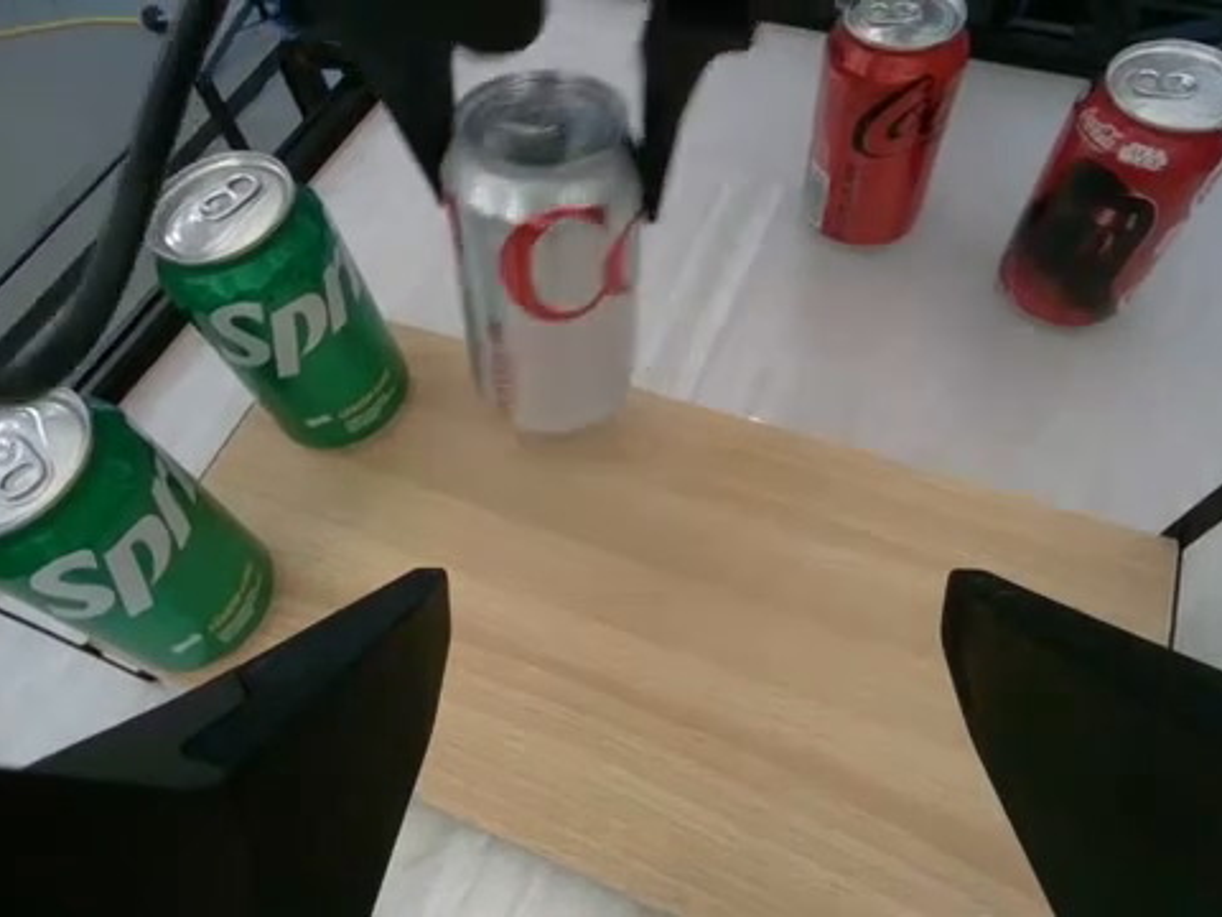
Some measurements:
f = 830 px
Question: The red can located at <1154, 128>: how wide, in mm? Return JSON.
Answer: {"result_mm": 66}

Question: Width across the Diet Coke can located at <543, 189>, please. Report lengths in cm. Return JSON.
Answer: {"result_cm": 6.0}

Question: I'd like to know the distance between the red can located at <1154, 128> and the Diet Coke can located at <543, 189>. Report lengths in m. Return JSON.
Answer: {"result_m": 0.269}

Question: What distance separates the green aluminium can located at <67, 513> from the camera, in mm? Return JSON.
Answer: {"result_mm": 242}

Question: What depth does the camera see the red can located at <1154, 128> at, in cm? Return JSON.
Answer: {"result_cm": 33.7}

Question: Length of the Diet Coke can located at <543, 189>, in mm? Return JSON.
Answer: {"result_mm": 134}

